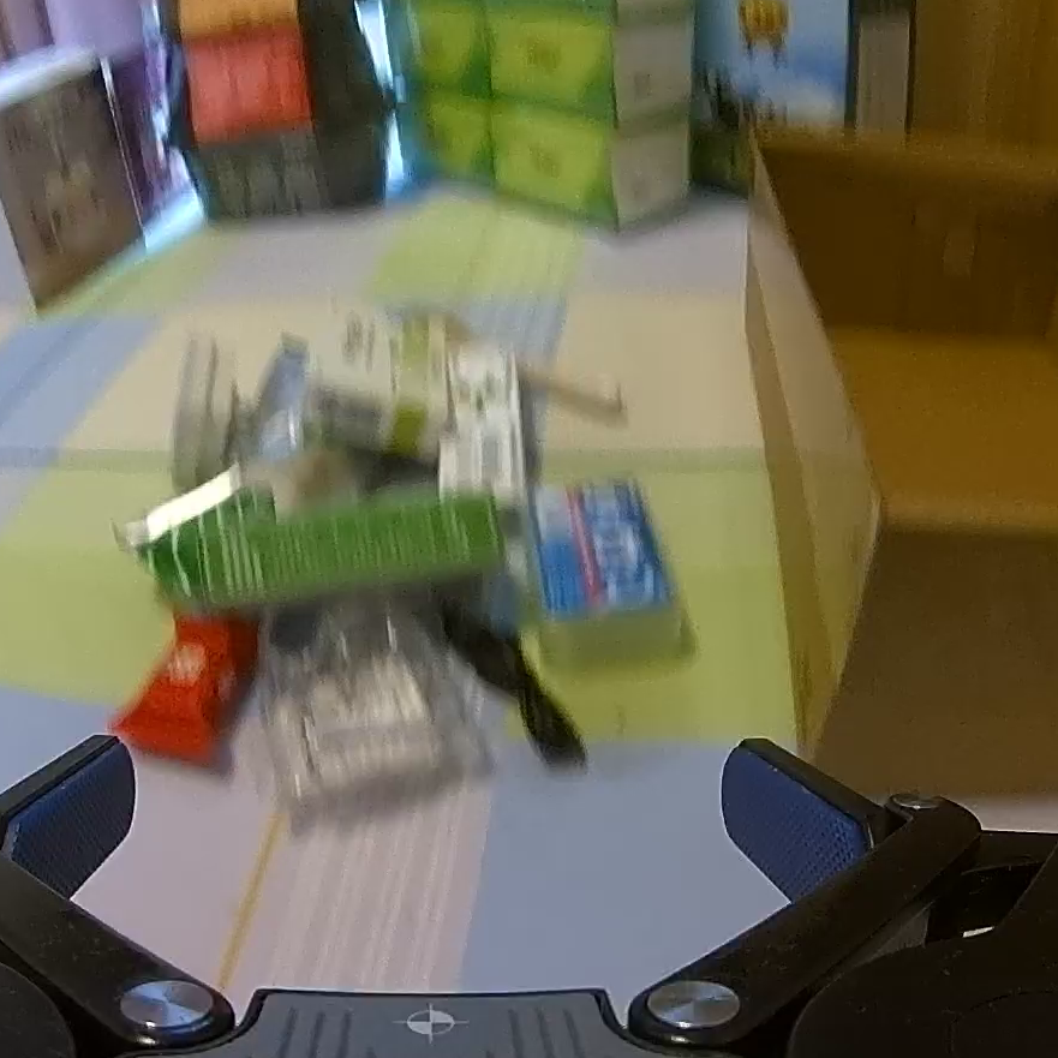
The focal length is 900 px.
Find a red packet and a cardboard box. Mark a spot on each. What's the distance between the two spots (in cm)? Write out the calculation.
Red packet: at (180, 715), depth ≈ 32.3 cm
Cardboard box: at (21, 161), depth ≈ 60.3 cm
Gap across the image ≈ 41.7 cm
Depth gap = 60.3 - 32.3 = 28.0 cm
Distance = sqrt(gap across the image^2 + depth gap^2) = sqrt(41.7^2 + 28.0^2) = 50.2 cm
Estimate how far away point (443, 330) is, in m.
0.507
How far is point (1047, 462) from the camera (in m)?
0.395
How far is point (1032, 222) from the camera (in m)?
0.420
